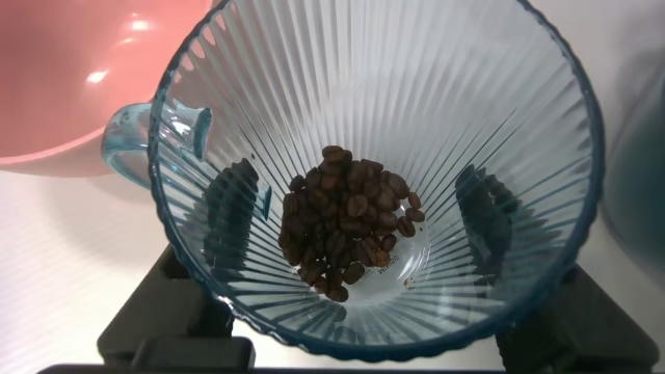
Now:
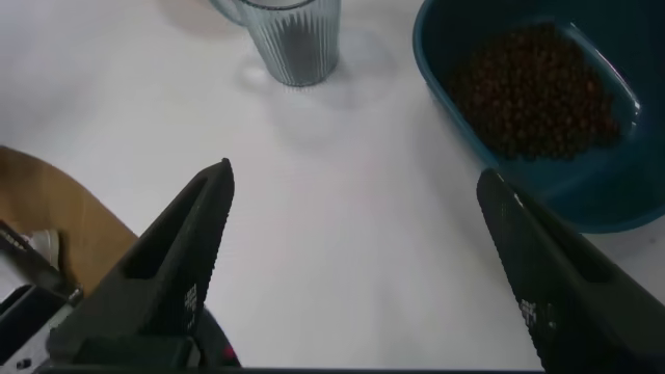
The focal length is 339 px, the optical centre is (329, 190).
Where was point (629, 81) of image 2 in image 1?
out of view
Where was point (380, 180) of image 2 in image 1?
out of view
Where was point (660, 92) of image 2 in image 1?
out of view
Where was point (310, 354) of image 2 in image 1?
out of view
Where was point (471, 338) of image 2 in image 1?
out of view
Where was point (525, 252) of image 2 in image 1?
on the gripper
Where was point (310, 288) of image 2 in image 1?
out of view
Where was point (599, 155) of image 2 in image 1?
out of view
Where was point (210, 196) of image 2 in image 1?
on the gripper
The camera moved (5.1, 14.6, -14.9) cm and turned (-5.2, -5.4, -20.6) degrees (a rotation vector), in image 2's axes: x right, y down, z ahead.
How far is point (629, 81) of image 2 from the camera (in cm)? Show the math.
In image 1: out of view, so can't triangulate
Estimated depth ~ 29.0 cm
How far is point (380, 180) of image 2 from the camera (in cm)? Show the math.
In image 1: out of view, so can't triangulate
Estimated depth ~ 29.6 cm
